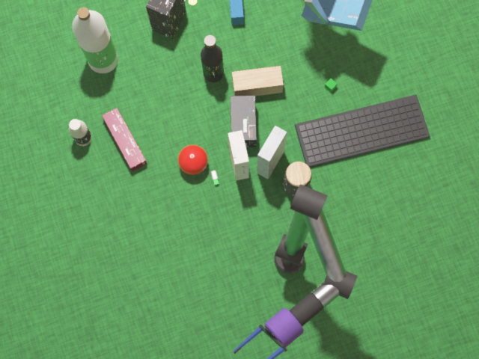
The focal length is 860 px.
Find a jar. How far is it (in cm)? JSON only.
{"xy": [296, 177], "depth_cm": 226.4}
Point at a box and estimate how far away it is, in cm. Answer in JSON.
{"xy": [271, 152], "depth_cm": 221.8}
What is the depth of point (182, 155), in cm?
234.1
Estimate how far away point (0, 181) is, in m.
2.400
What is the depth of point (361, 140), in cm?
240.0
